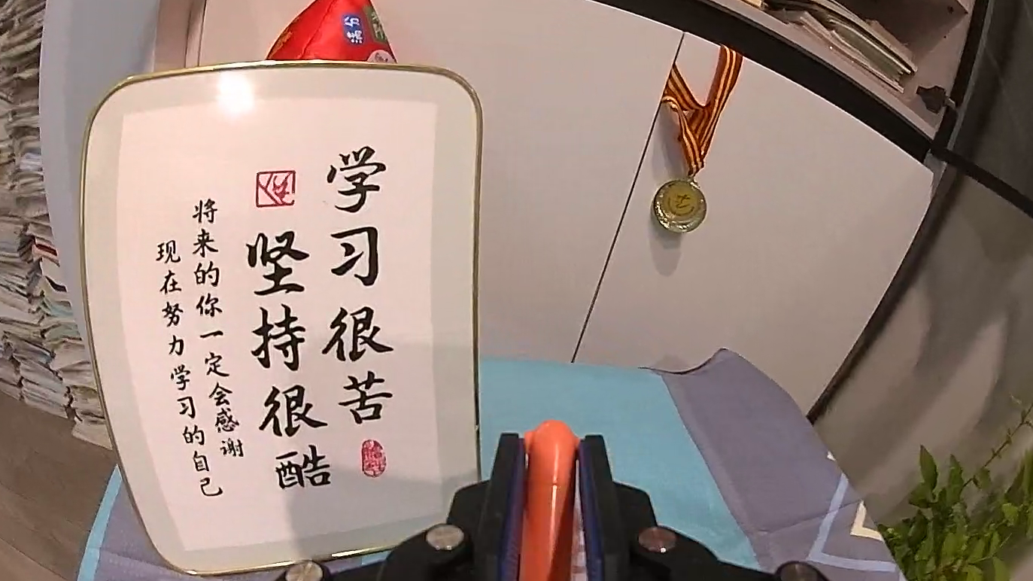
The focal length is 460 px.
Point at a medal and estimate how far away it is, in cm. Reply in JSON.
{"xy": [677, 207], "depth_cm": 51.1}
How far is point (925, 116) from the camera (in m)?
0.530
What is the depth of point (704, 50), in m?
0.417
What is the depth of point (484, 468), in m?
0.284
